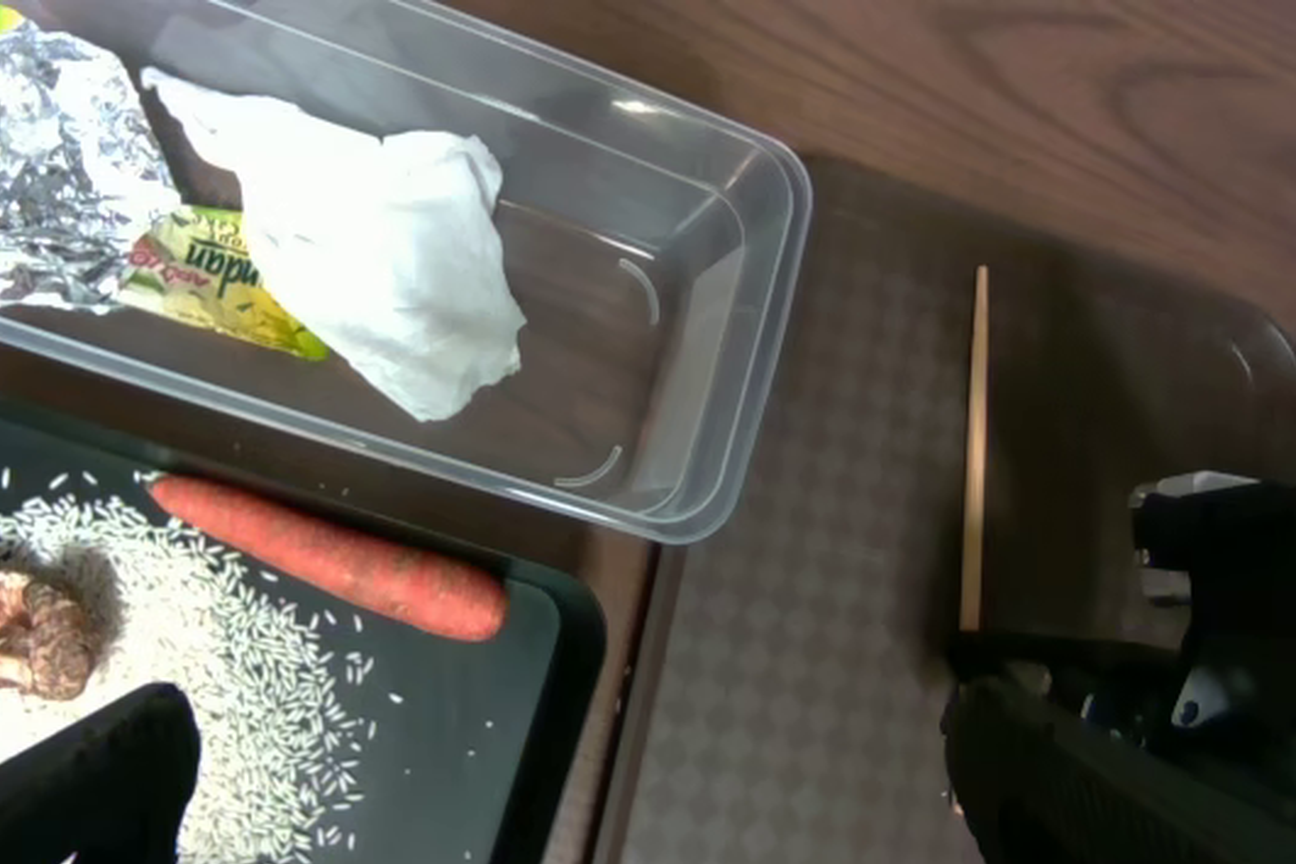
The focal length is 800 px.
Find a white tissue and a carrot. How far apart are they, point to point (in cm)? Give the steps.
White tissue: at (369, 235), depth ~ 29.1 cm
Carrot: at (408, 584), depth ~ 28.4 cm
Difference in the image plane ~ 12.8 cm
Depth difference = 29.1 - 28.4 = 0.7 cm
Total distance = sqrt(difference in the image plane**2 + depth difference**2) = sqrt(12.8**2 + 0.7**2) = 12.8 cm
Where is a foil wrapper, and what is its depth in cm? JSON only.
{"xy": [72, 191], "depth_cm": 28.2}
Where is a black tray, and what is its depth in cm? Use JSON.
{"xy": [452, 818], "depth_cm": 30.1}
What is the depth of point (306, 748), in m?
0.294
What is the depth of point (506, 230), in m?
0.331
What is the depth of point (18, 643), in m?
0.260
